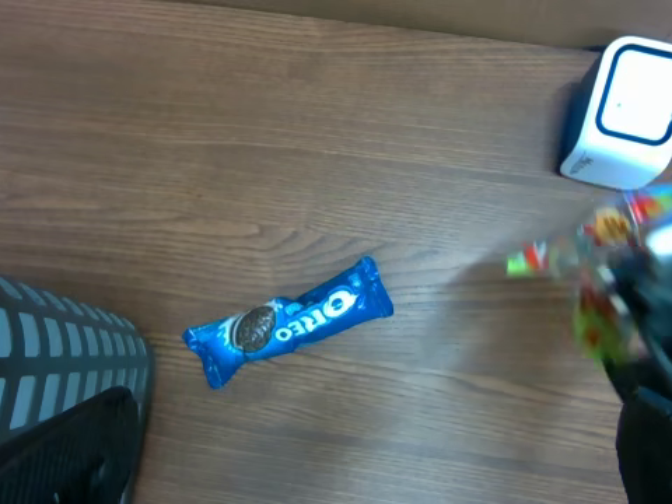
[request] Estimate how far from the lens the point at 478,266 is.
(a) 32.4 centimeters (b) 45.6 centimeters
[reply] b
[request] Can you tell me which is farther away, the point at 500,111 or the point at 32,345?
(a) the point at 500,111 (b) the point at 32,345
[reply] a
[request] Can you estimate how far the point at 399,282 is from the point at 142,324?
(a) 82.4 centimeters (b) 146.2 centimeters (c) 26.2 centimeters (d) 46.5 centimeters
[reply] c
